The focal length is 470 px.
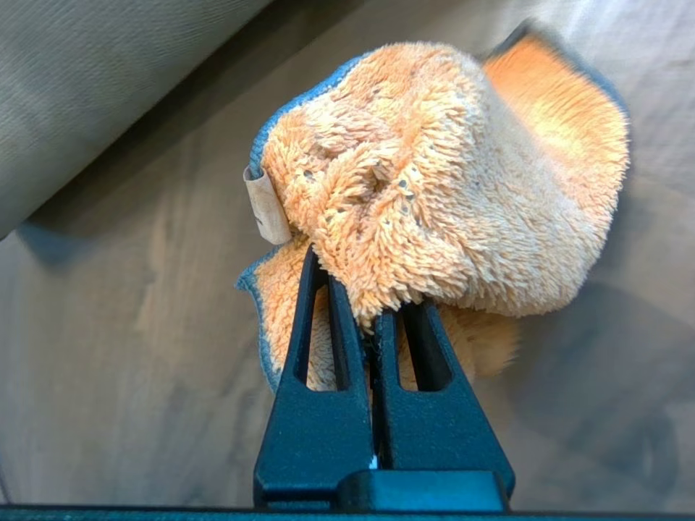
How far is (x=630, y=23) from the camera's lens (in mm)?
188

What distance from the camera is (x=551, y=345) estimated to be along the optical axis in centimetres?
22.6

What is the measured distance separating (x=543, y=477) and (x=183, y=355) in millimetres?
284

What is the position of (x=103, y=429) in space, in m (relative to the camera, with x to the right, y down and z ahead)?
(-0.274, 0.189, 0.503)

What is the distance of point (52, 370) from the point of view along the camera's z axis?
565 millimetres

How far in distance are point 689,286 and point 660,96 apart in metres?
0.075

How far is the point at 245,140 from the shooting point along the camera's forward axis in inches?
12.05

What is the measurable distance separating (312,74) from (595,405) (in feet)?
0.741

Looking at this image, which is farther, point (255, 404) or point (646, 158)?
point (255, 404)

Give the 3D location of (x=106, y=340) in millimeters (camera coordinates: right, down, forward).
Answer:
(-250, 83, 466)

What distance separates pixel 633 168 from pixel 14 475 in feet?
3.004

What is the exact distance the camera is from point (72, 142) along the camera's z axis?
30.9cm

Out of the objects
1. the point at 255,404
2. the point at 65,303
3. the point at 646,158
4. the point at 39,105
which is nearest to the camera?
the point at 646,158

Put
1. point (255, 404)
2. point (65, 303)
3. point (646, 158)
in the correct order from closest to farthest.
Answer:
point (646, 158) < point (255, 404) < point (65, 303)

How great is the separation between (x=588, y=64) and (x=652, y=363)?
128mm

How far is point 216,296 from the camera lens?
1.156 ft

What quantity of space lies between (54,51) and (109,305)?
0.274m

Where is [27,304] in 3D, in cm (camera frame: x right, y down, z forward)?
(-40.7, 5.6, 56.5)

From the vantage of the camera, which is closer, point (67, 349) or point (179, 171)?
point (179, 171)

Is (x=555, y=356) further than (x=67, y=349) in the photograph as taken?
No

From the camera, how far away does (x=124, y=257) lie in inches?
16.38

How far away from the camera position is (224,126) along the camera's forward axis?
314 millimetres

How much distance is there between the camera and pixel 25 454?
2.205 ft
